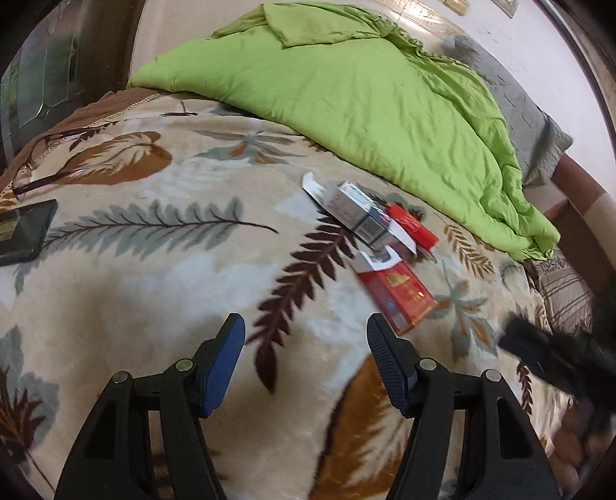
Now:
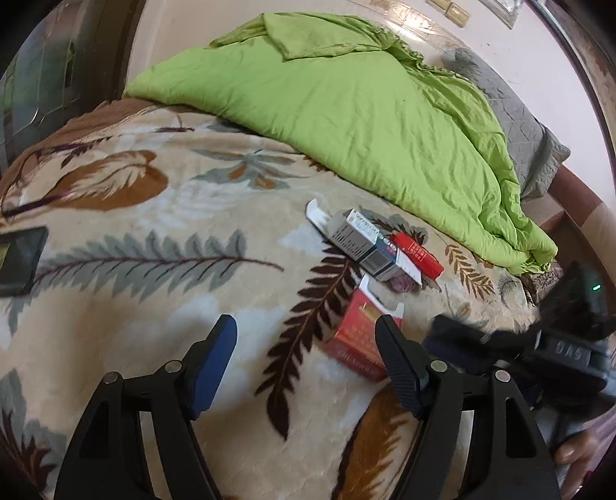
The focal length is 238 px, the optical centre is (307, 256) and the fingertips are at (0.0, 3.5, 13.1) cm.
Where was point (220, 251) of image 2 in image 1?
[218, 216]
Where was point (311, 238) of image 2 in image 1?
[306, 207]
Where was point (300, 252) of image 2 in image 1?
[295, 218]
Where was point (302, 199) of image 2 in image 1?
[298, 172]
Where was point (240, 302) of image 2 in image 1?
[234, 259]
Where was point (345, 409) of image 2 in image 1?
[335, 368]
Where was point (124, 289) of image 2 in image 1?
[127, 250]
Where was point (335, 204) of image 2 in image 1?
[331, 178]
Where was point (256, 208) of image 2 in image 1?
[253, 179]
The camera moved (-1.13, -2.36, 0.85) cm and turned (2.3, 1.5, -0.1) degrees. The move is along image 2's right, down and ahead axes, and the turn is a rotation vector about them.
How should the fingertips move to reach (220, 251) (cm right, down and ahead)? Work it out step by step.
Match in image 1: (218, 216)
Lens distortion: too large to triangulate
Depth by eye: about 18.7 cm
Right of the camera: about -7.2 cm
Down from the camera: about -0.4 cm
Offset = (right, down, depth) - fingertips = (-7.2, -0.4, 18.7) - (0.0, 3.5, 13.1) = (-7.2, -3.9, 5.6) cm
If I closed now, would that point be between the fingertips? no
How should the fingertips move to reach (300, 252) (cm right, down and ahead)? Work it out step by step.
Match in image 1: (295, 218)
Lens distortion: small
With the camera's turn undone = (295, 218) rotated by (-2.3, -1.5, 0.1) degrees = (289, 228)
Parallax in y = 228 - 252 = -24 px
Pixels from centre = 228 - 256 = -28 px
Depth = (focal length * move down - pixels from centre * move ahead) / parallax = (238 * (-2.36) - (-28) * 0.85) / (-24) = (-561.68 - (-23.8)) / (-24) = -537.88 / (-24) = 22.4 cm
Right of the camera = (x - centre x) * depth / focal length = (300 - 307) * 22.4 / 238 = -0.7 cm
Down from the camera = (y - centre y) * depth / focal length = (252 - 256) * 22.4 / 238 = -0.4 cm
Offset = (right, down, depth) - fingertips = (-0.7, -0.4, 22.4) - (0.0, 3.5, 13.1) = (-0.7, -3.9, 9.3) cm
If I closed now, would that point be between the fingertips? no
